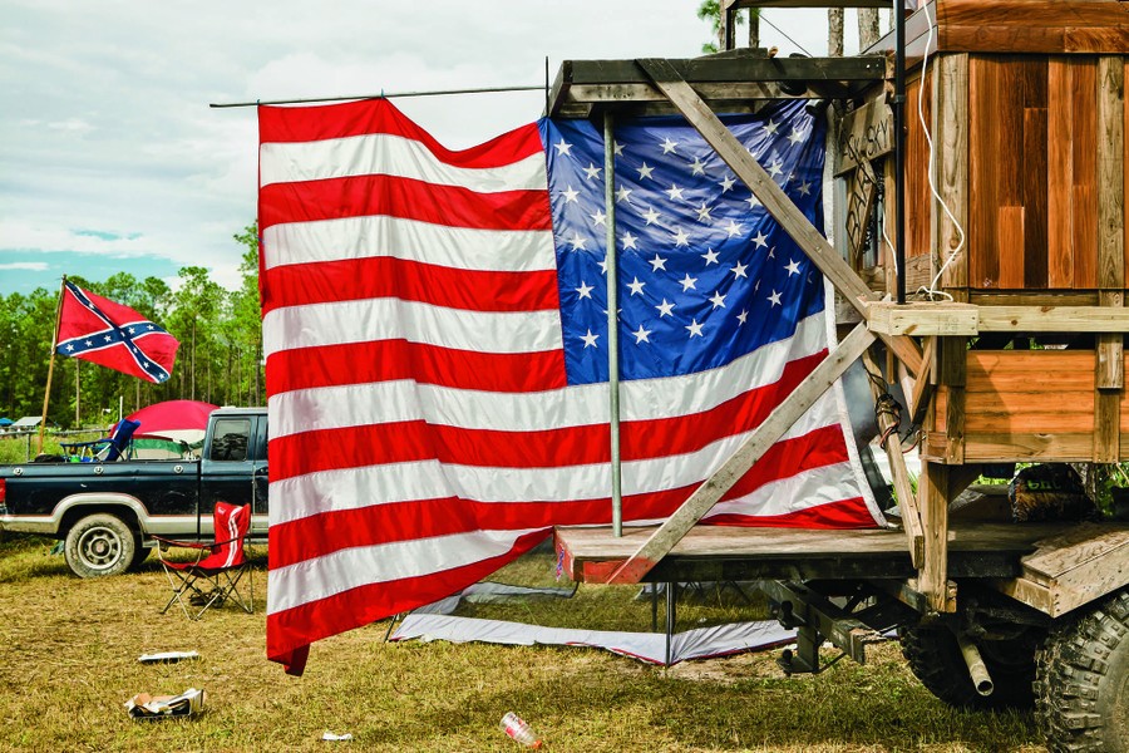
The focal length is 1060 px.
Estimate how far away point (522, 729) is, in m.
5.94
